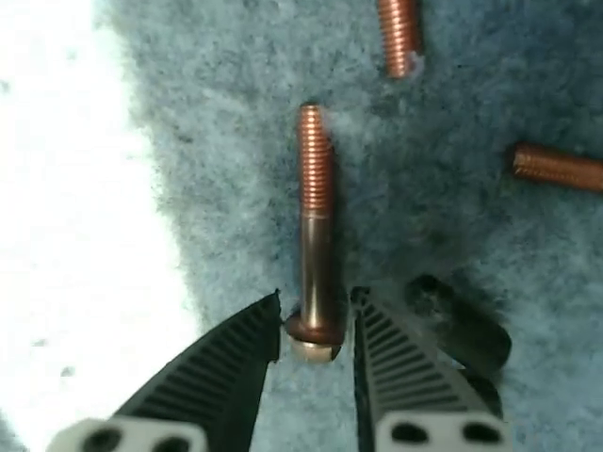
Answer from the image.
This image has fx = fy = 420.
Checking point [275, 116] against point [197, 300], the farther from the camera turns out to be point [197, 300].
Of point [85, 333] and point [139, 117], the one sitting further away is point [85, 333].
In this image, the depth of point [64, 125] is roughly 4.3 inches.
